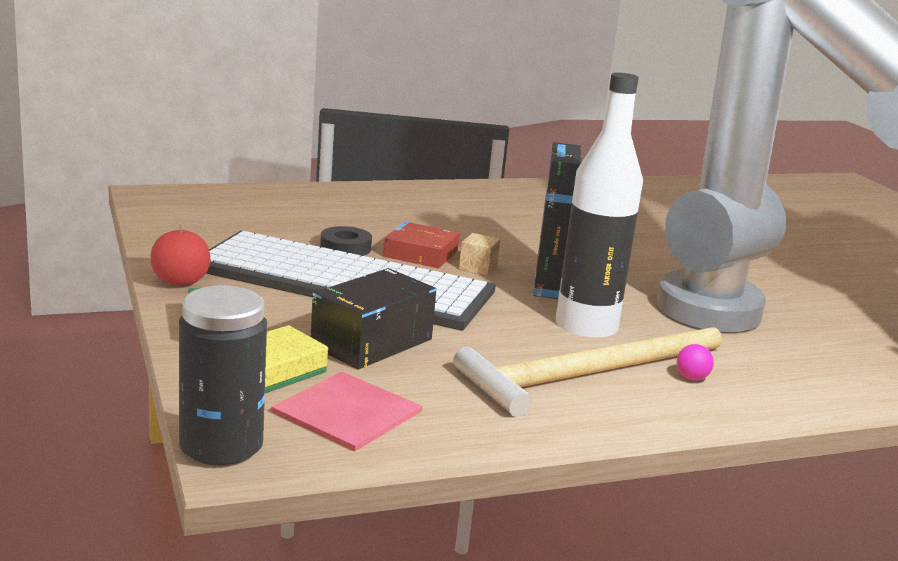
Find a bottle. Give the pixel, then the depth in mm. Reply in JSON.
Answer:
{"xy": [602, 221], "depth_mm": 1233}

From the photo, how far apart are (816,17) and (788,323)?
385 millimetres

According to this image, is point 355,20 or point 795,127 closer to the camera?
point 355,20

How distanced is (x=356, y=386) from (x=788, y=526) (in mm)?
1800

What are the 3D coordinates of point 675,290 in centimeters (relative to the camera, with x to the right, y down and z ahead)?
(27.9, 1.3, 135.3)

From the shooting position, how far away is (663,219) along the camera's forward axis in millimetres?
1729

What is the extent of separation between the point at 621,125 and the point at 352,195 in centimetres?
58.8

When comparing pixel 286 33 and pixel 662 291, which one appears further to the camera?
pixel 286 33

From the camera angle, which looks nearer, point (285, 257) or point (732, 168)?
point (732, 168)

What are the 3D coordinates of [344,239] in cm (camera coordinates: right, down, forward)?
(-13.8, -5.4, 145.7)

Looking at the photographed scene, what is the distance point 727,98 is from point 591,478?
0.49m

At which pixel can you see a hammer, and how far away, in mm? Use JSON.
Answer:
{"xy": [570, 365], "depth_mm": 1165}

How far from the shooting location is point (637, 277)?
4.859ft

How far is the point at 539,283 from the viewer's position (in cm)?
137.8

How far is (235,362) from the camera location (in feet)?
3.02

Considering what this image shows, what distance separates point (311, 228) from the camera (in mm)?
1538

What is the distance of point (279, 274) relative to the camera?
4.367ft

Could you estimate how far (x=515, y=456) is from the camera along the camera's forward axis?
40.17 inches

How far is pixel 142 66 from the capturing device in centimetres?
308.8
